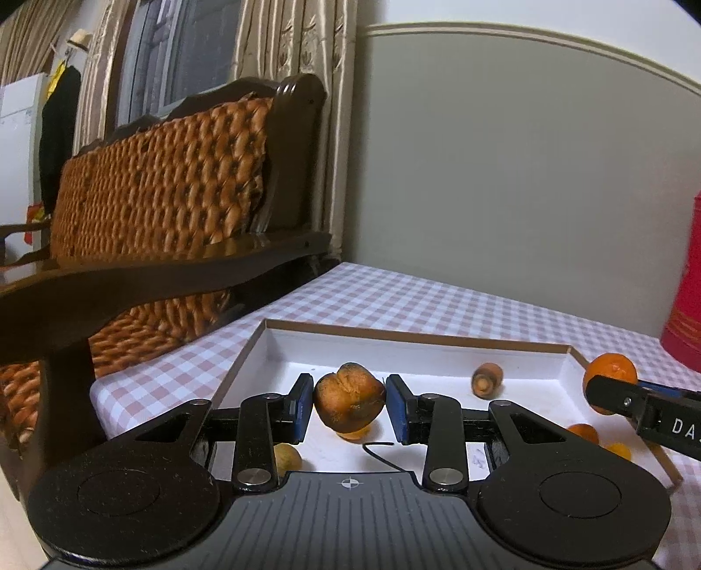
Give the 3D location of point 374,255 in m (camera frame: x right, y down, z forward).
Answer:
(0.053, -0.101, 0.705)

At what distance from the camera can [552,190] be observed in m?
0.495

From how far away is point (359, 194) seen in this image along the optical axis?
0.679 meters

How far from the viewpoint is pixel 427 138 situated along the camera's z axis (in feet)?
1.893

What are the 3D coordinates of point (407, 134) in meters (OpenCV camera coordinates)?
(0.115, -0.339, 0.593)

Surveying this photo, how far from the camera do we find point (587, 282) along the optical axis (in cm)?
50.5

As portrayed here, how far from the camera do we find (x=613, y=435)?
0.220 meters

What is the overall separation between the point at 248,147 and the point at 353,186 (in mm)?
243

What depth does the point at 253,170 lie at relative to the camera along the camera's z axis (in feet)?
1.787

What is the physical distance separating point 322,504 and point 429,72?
0.711 m

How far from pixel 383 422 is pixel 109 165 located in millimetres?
1172

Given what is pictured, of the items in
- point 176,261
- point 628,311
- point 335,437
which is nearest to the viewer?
point 335,437

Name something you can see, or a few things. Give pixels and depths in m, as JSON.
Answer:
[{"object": "little stubby orange-brown fruit", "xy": [486, 379], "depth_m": 0.271}, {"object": "woven orange cushion", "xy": [162, 184], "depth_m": 0.658}]

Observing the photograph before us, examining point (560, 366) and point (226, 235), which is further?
point (226, 235)

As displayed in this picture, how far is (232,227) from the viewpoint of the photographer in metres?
0.553

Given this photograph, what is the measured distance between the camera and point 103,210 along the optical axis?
81.5 cm

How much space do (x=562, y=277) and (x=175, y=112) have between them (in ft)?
3.361

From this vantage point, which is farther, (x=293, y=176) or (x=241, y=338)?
(x=293, y=176)
